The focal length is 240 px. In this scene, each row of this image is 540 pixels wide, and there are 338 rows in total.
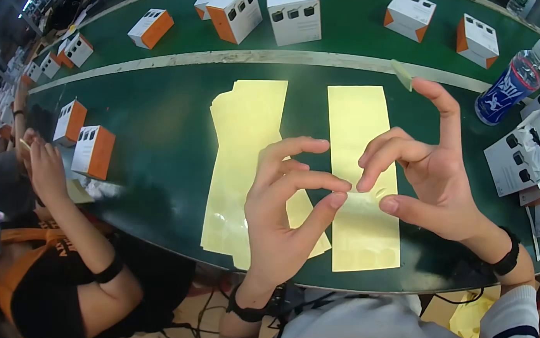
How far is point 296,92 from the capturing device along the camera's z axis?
0.423m

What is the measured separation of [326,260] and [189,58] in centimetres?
51.4

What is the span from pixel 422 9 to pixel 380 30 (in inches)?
4.86

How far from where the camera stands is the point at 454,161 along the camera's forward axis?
14.2 cm

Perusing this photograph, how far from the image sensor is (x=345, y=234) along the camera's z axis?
33.4cm

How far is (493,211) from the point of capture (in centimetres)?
28.6

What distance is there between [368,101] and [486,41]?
36.2 centimetres

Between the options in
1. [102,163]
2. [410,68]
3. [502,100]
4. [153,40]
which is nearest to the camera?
[502,100]

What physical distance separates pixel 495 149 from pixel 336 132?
301mm

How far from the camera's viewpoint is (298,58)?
0.443 meters

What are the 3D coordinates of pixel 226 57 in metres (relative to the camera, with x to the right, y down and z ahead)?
(-0.103, -0.242, 0.480)

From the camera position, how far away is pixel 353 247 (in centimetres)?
32.7

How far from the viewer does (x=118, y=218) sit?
0.433 meters

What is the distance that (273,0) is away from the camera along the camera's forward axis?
36.9 cm

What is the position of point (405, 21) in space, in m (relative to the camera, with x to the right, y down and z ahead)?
(0.281, -0.320, 0.378)

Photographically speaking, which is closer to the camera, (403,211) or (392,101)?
(403,211)

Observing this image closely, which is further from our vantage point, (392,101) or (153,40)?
(153,40)

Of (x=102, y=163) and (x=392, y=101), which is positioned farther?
(x=102, y=163)

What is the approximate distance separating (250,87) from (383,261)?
1.279ft

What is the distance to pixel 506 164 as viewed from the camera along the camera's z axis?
246 mm

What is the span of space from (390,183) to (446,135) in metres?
0.202

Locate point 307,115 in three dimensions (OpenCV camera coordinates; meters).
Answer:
(0.065, -0.094, 0.406)

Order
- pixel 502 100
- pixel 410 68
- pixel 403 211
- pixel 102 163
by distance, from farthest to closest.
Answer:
pixel 102 163 → pixel 410 68 → pixel 502 100 → pixel 403 211
